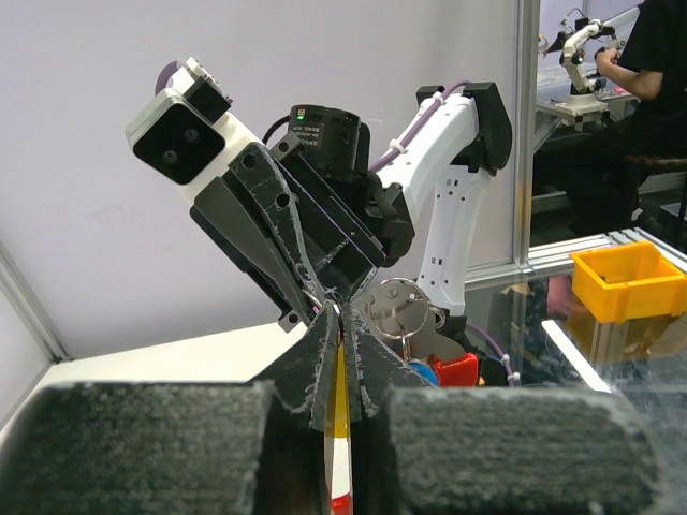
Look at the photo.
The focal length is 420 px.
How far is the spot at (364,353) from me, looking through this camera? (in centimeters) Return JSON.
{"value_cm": 9.8}

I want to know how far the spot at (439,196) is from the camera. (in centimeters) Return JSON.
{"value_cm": 55.0}

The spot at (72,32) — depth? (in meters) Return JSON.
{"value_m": 0.626}

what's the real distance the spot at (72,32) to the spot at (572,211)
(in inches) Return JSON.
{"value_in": 91.2}

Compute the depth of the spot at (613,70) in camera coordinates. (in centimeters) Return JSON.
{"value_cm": 161.2}

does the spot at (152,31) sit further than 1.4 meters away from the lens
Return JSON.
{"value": false}

